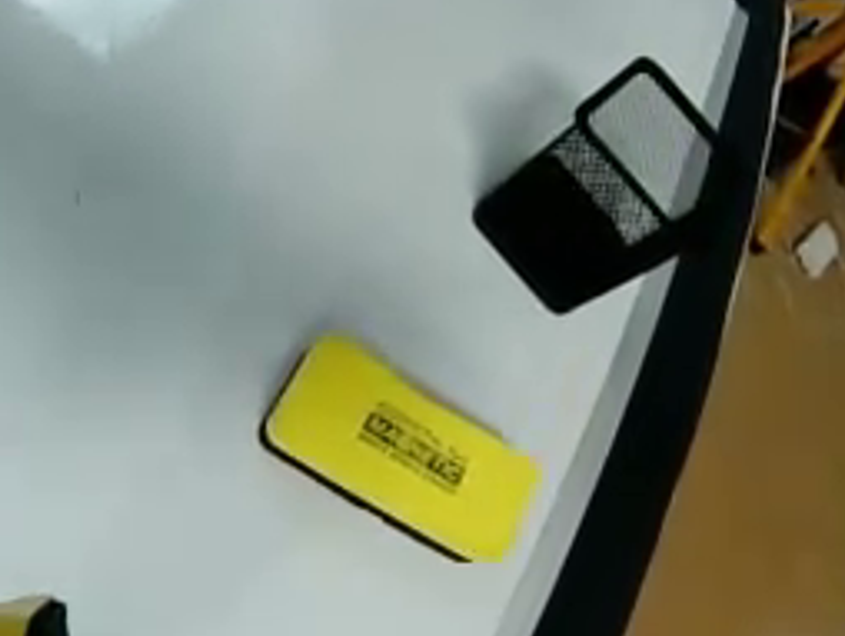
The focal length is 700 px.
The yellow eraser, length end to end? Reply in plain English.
From one end to the other, the yellow eraser is roughly 110mm.
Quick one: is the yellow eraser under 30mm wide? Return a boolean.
False
